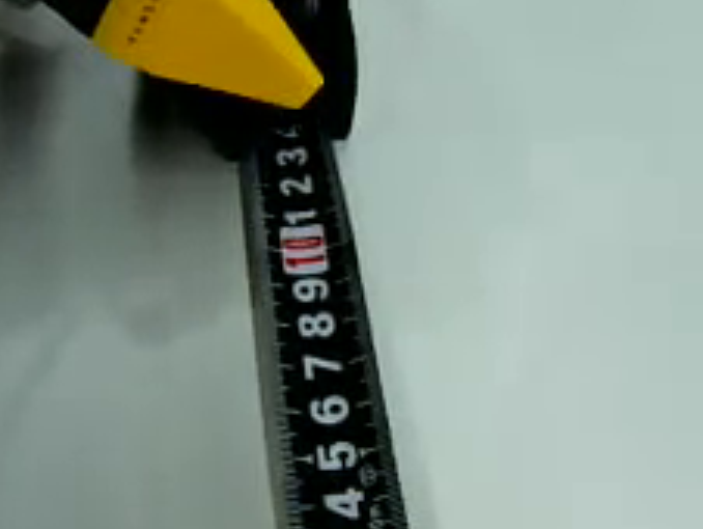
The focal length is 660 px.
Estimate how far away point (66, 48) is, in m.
0.22
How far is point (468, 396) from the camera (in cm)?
15.2
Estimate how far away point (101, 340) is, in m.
0.16
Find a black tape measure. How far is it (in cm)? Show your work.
Position in the image: (343, 508)
Endpoints: (273, 430), (383, 409)
Apparent size = √((383 - 273)² + (430 - 409)²) = 112 px
True size ≈ 2.2 cm
Distance from the camera = focal length × true size / apparent size = 660 × 2.2 / 112 = 13.0 cm
